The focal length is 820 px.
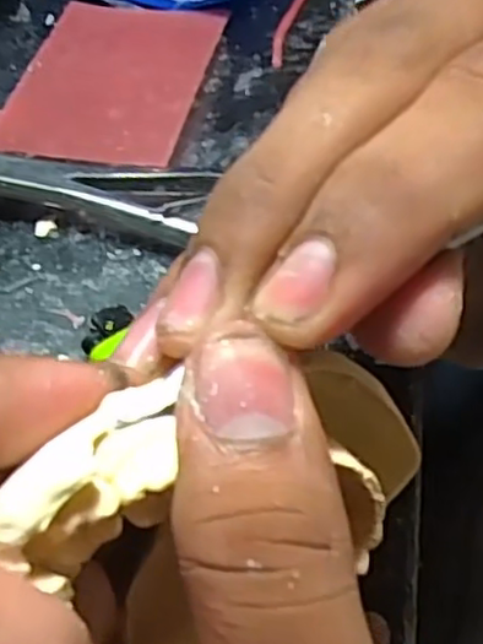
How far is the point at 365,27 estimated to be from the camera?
13.2cm

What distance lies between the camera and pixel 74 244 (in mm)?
298

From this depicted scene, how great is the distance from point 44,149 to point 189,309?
20.4 centimetres

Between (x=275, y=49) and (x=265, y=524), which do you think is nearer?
(x=265, y=524)

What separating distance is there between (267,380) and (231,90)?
247 millimetres

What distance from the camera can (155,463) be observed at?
11.6 centimetres

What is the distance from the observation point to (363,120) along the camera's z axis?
124mm

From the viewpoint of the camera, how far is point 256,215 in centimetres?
12.1

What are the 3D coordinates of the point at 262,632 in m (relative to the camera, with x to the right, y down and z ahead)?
(0.002, 0.037, 0.099)

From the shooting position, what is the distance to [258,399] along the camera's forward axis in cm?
11.4

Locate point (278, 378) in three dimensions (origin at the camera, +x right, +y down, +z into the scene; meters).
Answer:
(0.005, 0.008, 0.117)

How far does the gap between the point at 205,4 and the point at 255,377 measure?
27.5cm

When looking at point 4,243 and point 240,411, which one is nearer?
point 240,411

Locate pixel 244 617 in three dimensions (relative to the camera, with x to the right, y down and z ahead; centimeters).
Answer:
(0.0, 3.6, 10.1)

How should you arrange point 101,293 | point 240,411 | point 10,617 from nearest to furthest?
point 10,617, point 240,411, point 101,293

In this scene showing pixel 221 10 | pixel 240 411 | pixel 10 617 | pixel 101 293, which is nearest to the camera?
pixel 10 617

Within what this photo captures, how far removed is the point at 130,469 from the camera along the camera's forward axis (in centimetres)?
11.5

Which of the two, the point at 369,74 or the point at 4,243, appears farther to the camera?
the point at 4,243

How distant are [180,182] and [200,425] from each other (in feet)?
0.645

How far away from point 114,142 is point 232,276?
7.82 inches

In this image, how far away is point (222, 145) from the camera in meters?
0.325

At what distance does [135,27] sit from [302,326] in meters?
0.272

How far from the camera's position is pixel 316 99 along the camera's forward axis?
126 mm
